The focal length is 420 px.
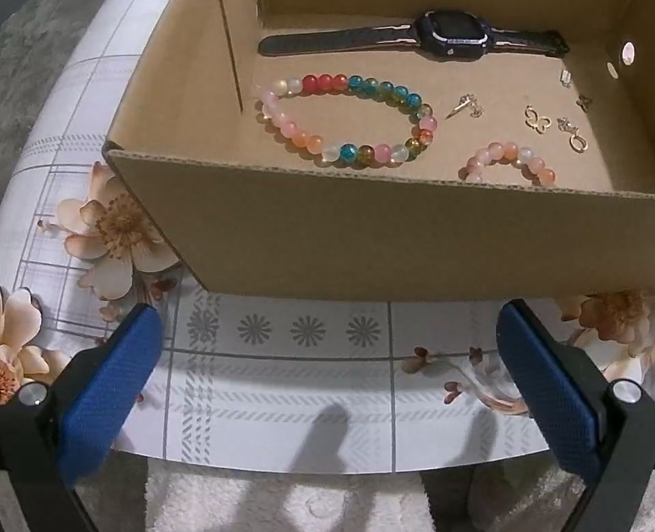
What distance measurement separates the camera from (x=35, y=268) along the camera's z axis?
0.623 feet

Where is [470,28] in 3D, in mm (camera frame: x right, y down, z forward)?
(102, -163, 246)

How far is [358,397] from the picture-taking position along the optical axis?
0.180m

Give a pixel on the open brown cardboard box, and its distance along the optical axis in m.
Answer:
(464,235), 0.116 m

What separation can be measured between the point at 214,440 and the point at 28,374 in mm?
102

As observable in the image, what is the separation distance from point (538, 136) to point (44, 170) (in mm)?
311

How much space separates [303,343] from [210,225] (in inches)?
3.42

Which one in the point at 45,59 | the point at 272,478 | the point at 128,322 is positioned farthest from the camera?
the point at 45,59

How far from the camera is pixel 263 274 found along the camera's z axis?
0.159 m

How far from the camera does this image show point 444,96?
23.9 cm

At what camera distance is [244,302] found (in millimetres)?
194

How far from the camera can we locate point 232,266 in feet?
0.498

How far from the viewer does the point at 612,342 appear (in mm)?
186

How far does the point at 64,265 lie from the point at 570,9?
0.386m

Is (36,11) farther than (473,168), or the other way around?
(36,11)

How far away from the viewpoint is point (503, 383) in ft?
0.596

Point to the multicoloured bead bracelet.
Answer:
(344,119)

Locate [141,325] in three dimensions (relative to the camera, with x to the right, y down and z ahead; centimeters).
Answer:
(-4.7, 1.7, 10.0)

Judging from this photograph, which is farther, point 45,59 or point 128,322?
point 45,59
